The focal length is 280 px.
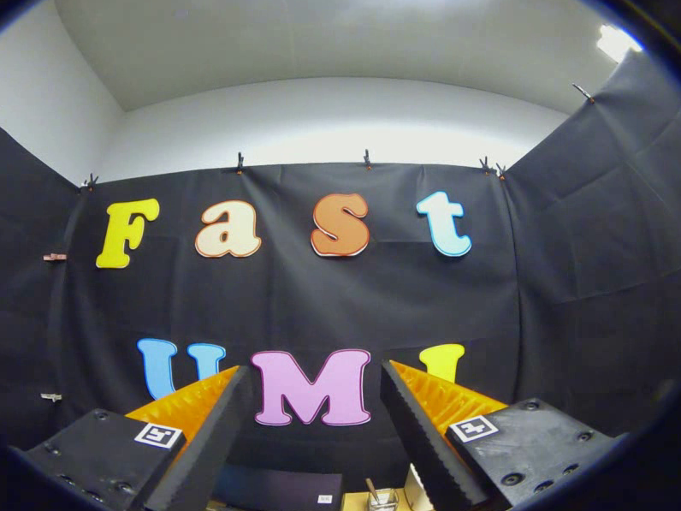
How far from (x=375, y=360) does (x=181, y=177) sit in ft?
3.52

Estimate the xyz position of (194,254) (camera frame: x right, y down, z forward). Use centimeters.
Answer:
(-50.2, 0.3, 86.0)

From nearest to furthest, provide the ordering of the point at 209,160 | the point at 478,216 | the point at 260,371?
the point at 260,371 → the point at 478,216 → the point at 209,160

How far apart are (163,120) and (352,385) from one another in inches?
85.13

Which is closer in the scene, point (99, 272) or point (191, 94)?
point (99, 272)

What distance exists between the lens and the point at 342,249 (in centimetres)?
90.3

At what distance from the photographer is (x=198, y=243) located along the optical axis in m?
0.87

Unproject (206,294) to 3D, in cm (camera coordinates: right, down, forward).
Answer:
(-43.4, 15.4, 82.0)

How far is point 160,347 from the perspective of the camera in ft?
2.42

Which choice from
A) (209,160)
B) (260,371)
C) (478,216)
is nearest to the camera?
(260,371)

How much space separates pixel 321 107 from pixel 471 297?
1.50 meters

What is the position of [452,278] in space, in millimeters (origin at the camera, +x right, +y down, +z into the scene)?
(386, 95, 896)

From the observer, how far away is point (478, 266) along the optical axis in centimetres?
91.6

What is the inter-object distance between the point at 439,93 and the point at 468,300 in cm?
178.9

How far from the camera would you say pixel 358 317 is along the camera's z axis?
83.3 cm

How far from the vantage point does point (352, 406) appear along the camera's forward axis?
72.7cm

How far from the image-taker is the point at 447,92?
1680mm

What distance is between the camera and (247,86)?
1573mm

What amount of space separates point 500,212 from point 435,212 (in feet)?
1.04

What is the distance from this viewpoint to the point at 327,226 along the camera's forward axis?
928mm

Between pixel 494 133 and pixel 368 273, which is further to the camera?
pixel 494 133

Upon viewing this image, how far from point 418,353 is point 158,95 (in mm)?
2554

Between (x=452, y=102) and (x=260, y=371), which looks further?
(x=452, y=102)
